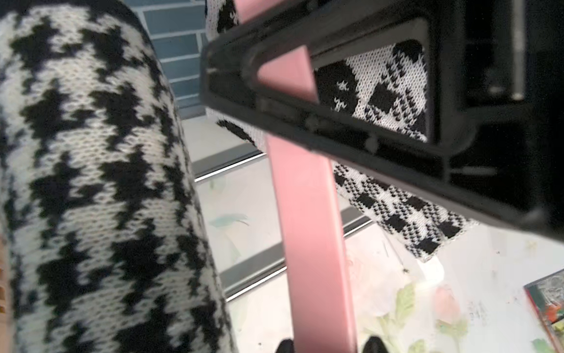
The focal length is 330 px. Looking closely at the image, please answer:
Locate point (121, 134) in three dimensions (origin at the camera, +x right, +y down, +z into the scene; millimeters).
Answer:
(-51, -13, 116)

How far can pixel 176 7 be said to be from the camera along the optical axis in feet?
1.376

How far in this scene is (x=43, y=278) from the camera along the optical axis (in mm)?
100

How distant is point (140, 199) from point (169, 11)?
382mm

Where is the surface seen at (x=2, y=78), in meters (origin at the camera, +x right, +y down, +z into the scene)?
(-0.089, -0.031, 0.120)

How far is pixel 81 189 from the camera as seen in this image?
0.107m

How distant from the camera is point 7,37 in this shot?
0.120 metres

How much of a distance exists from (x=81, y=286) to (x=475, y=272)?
539 mm

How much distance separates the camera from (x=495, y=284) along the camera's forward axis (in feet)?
1.581

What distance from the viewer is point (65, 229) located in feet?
0.338

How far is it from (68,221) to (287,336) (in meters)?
0.385

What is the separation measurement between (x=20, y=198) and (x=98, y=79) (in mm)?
40

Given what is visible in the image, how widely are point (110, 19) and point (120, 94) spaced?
3.0 cm

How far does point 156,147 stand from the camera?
0.122 m

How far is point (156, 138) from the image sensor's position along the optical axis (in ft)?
0.404

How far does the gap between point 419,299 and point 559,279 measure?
26.1cm

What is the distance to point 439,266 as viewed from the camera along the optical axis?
18.87 inches

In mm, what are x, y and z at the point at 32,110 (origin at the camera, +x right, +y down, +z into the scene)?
(-75, -20, 114)
